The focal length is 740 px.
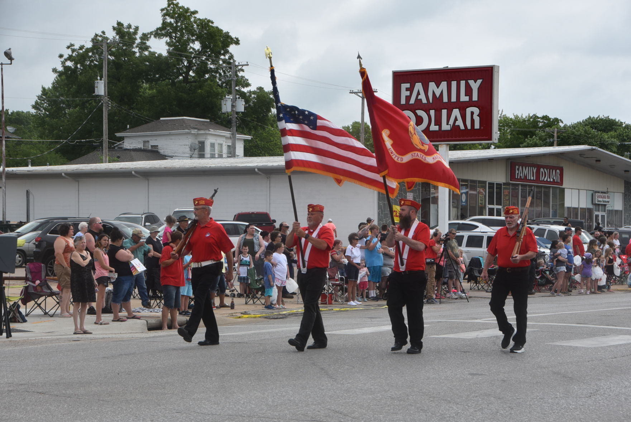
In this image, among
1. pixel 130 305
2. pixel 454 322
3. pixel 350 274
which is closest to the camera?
pixel 454 322

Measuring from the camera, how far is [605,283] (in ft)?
80.5

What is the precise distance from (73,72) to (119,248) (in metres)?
63.2

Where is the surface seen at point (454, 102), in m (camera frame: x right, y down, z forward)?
(4.59, -3.58, 24.44)

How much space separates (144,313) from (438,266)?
7.99m

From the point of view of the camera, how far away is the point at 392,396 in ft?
21.8

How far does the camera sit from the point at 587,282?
24.2 metres

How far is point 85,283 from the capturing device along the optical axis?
1221 centimetres

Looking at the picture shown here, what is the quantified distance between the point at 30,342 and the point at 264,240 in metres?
8.46

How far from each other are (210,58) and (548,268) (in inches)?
2108

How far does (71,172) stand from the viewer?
39938 mm

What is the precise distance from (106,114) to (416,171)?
4211 cm

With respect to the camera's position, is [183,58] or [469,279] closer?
[469,279]

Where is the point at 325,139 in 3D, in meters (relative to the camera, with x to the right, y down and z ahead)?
(0.16, -1.08, 11.24)

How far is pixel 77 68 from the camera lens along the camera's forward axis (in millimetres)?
71688

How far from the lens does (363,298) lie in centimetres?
1886

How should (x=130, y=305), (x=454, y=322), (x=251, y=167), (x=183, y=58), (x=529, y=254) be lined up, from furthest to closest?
(x=183, y=58)
(x=251, y=167)
(x=130, y=305)
(x=454, y=322)
(x=529, y=254)

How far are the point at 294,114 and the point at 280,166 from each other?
913 inches

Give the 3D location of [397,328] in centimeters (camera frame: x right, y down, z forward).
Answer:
(101, 146, 916)

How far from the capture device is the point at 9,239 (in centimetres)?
1120

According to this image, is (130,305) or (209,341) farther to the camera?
(130,305)

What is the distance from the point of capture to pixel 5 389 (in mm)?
7082

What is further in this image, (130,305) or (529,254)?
(130,305)
